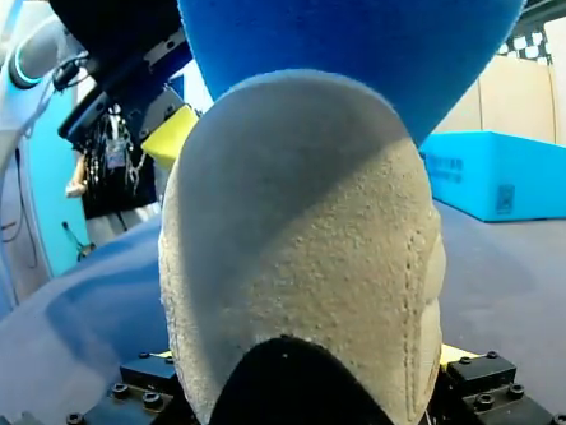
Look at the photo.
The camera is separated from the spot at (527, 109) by 159.5cm.
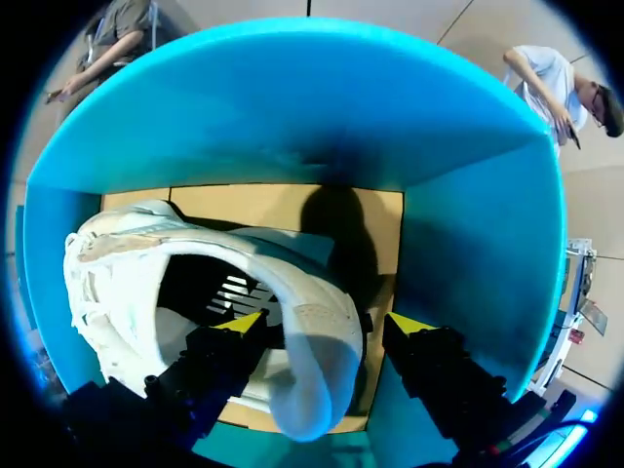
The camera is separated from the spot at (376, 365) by 17.1cm.
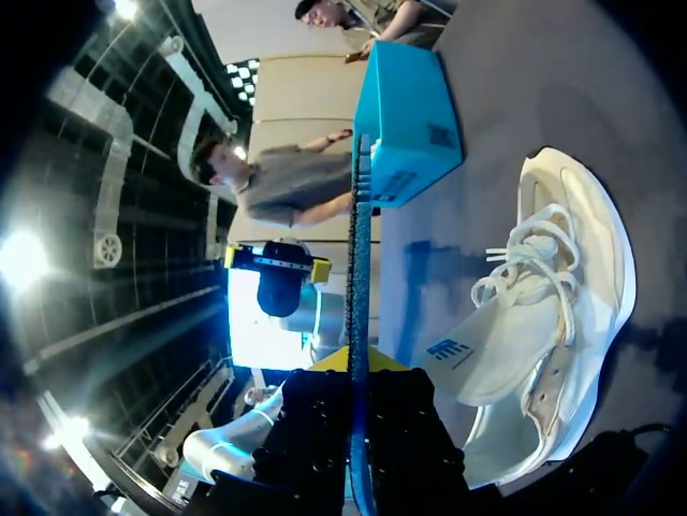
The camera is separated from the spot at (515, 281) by 12.6cm.
